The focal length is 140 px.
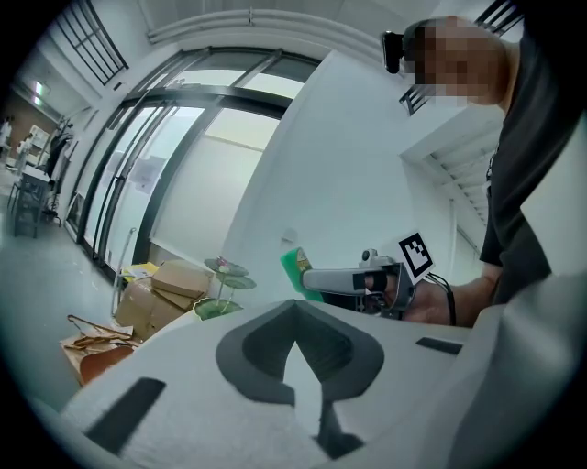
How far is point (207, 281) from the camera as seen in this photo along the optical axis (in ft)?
2.364

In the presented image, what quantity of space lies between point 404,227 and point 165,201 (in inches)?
90.56

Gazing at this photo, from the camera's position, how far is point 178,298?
53.2 centimetres

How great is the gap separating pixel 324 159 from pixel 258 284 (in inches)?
39.83

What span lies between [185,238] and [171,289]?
0.738 metres

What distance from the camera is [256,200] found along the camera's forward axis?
86.6 centimetres

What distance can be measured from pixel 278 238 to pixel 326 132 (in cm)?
97.2

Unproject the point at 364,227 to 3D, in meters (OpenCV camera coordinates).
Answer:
(0.534, -0.031, 0.977)

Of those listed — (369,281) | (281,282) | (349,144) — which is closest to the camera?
(369,281)

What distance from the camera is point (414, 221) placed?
107.5 centimetres

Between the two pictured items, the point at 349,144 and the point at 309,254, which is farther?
the point at 349,144

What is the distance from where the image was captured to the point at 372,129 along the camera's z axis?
1105mm

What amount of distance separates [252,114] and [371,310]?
6.589 ft

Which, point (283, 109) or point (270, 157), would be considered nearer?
point (270, 157)

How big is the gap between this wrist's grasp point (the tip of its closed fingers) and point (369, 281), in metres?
0.100

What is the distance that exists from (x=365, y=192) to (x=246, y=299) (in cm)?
116.4

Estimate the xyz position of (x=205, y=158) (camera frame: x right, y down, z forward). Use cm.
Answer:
(-90.8, -76.5, 119.4)

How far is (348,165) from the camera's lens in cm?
100.9

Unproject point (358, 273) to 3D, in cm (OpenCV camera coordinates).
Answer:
(7.9, 5.1, 15.6)

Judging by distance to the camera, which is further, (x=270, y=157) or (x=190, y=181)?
(x=190, y=181)

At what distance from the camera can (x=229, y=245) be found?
0.813 metres

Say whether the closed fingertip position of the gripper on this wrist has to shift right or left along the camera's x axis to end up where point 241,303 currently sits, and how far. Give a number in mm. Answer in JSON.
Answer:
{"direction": "left", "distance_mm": 343}

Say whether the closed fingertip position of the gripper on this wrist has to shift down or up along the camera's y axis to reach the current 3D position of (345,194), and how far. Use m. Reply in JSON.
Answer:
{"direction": "up", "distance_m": 0.330}

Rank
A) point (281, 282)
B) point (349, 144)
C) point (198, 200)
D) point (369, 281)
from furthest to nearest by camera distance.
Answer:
1. point (198, 200)
2. point (349, 144)
3. point (281, 282)
4. point (369, 281)

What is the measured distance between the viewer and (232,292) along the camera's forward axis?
0.800 metres

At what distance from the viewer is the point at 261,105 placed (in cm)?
126.1

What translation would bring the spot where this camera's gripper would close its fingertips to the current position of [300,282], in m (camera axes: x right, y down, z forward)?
(0.001, 0.013, 0.064)
